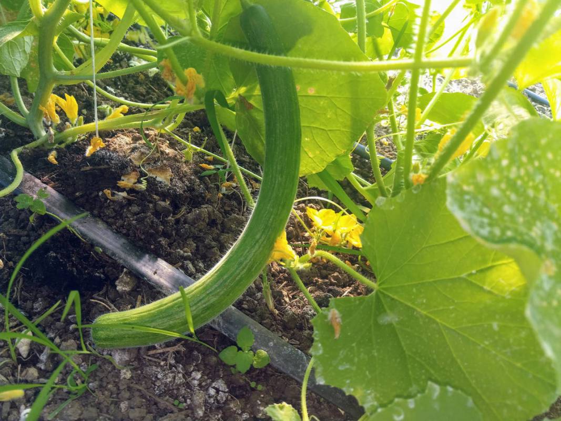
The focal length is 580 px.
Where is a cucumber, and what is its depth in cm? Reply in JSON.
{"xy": [257, 226], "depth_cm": 58.0}
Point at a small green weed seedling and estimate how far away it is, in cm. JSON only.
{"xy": [244, 353], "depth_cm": 64.4}
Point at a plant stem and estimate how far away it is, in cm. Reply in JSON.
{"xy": [322, 63], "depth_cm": 47.4}
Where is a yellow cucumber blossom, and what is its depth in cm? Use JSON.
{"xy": [336, 227], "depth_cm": 72.9}
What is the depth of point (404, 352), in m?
0.54
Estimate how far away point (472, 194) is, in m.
0.42
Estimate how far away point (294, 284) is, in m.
0.76
